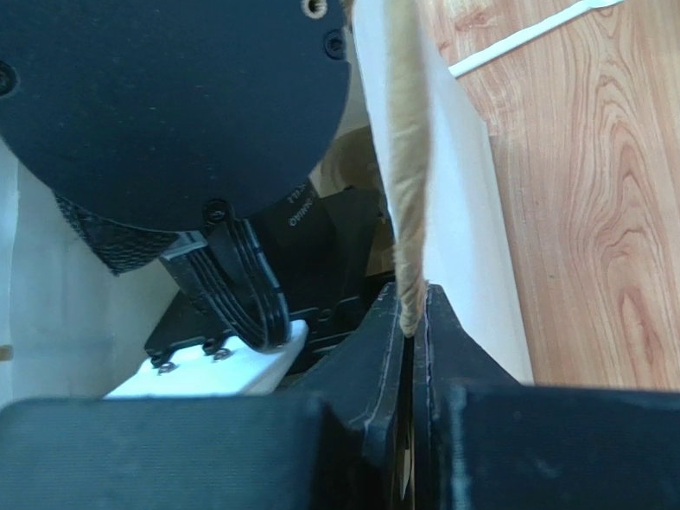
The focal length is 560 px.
the surface at (284, 254) vs the surface at (429, 7) nearer: the surface at (284, 254)
measured depth of the surface at (537, 105): 40 cm
line length the surface at (596, 291) to the surface at (612, 342): 3 cm
the surface at (612, 342) depth value: 35 cm
